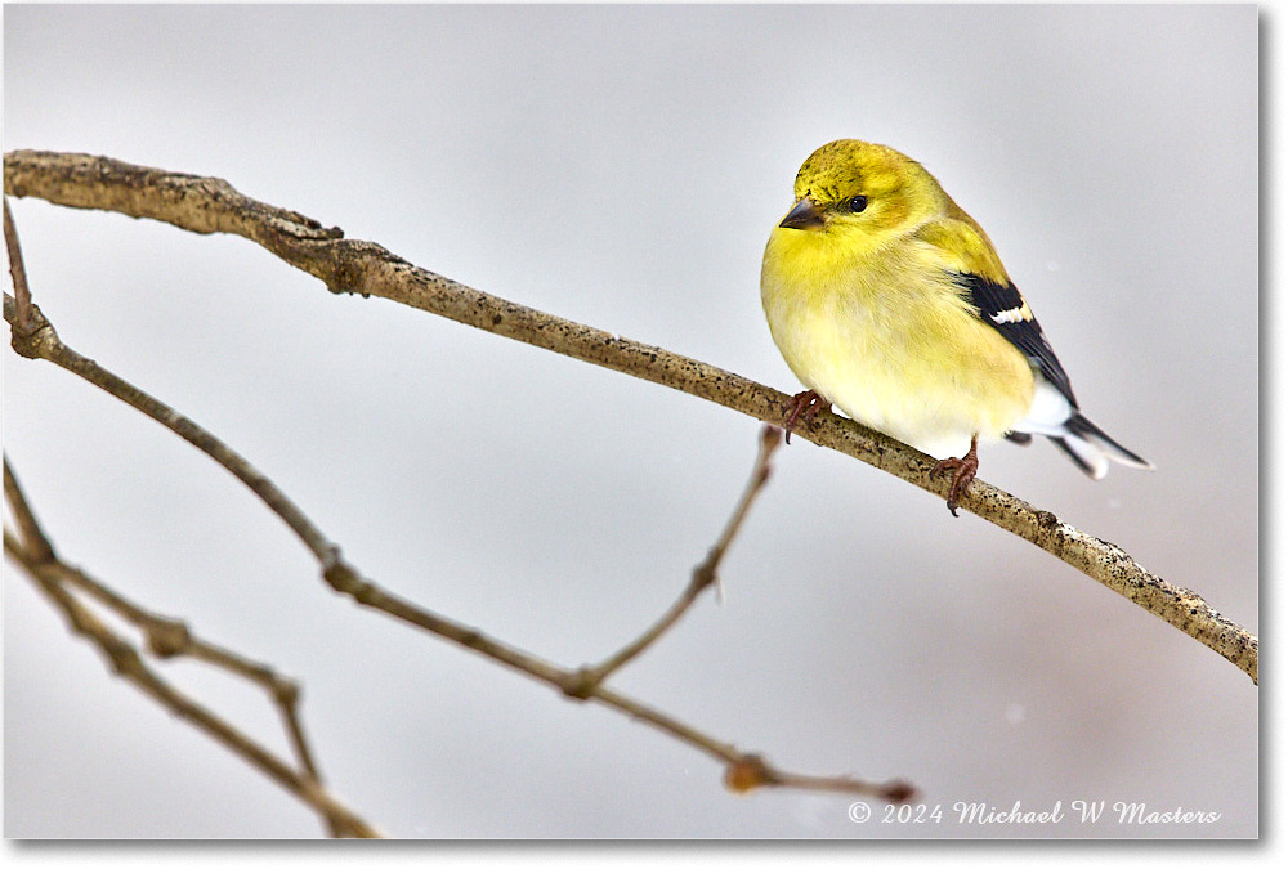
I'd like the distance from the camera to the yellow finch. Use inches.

16.6

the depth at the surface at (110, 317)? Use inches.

18.3

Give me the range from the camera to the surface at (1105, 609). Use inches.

18.6

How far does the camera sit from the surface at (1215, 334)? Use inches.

18.2

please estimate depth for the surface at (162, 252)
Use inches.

18.7

